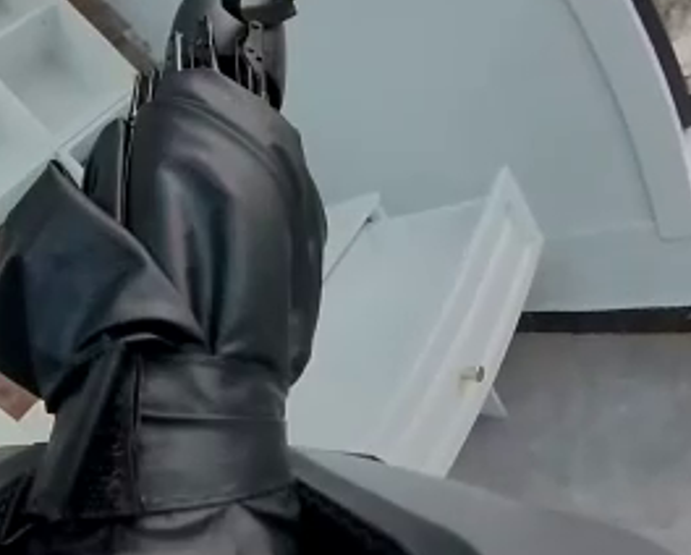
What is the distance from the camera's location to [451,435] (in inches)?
20.67

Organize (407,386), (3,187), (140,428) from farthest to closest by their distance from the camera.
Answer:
(3,187), (407,386), (140,428)

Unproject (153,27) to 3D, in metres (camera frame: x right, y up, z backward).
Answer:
(-0.571, 0.860, -1.081)

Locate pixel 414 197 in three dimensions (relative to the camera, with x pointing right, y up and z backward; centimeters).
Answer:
(20.8, 22.9, -123.3)

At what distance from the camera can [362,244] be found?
83.0 cm

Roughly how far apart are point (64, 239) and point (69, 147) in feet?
2.93

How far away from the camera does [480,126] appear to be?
97.1 cm

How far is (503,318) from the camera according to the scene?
615mm

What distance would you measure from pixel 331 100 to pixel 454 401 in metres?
0.86

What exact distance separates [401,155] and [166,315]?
44.68 inches

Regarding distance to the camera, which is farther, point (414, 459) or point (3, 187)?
point (3, 187)

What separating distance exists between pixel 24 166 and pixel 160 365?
2.960ft

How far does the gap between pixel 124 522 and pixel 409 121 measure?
1.09 metres

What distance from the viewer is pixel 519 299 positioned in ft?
2.12

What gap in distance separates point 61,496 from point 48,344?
0.111 feet

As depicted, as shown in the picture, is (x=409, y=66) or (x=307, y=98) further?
(x=307, y=98)

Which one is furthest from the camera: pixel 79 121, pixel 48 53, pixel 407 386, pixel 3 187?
pixel 48 53

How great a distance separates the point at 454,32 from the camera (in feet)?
2.69

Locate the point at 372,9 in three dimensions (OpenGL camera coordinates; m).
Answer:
(0.107, 0.592, -0.841)

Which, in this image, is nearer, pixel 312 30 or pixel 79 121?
pixel 79 121

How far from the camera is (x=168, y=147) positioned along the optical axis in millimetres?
83

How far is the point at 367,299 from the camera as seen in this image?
2.308 ft

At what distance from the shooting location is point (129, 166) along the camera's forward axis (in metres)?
0.08
